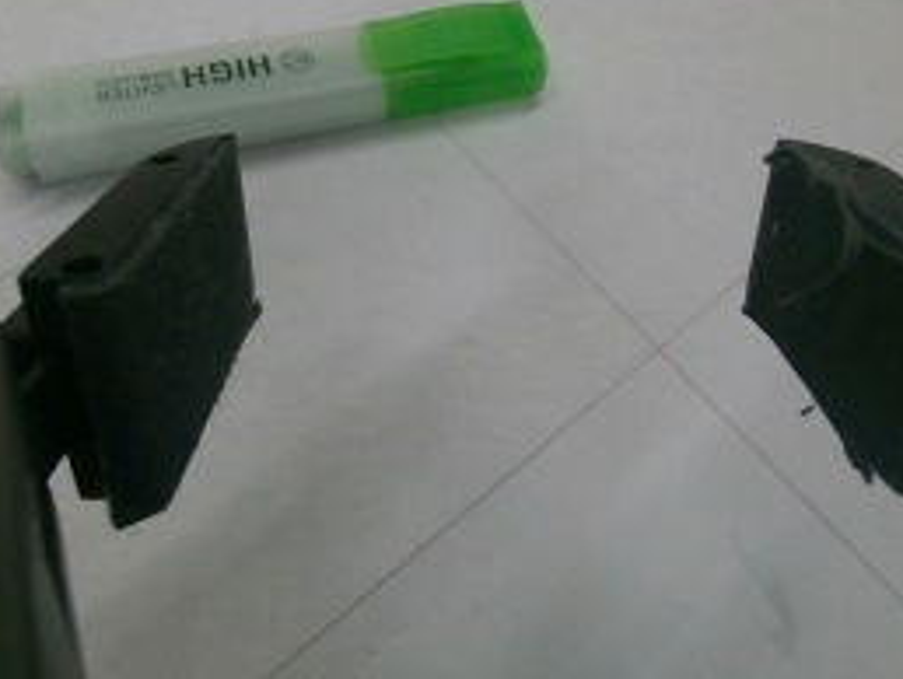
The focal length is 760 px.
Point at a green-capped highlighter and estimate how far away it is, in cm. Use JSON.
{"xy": [89, 117], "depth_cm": 15.6}
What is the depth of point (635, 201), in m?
0.172
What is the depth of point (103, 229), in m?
0.085
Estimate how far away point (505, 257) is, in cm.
16.3
